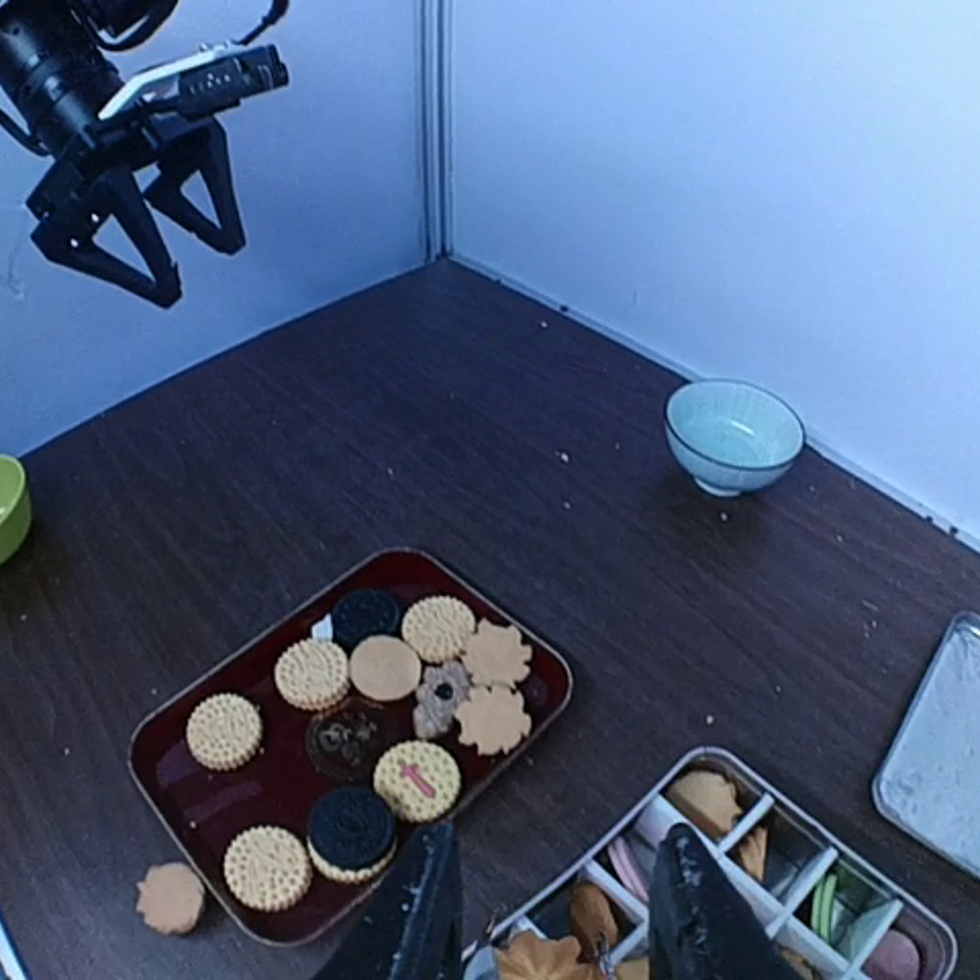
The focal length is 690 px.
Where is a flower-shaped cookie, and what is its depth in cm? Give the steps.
Pixel: (497, 658)
Opposite edges: (466, 652), (529, 656)
Size in pixels = √((529 - 466)² + (656 - 652)²) = 63 px
True size ≈ 3.8 cm
Distance from the camera = focal length · true size / size in pixels = 690 · 3.8 / 63 = 41.6 cm
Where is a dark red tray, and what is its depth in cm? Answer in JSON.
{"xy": [205, 807], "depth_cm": 33.2}
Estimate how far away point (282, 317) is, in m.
0.77
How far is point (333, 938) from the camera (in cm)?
29.1
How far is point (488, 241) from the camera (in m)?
0.82
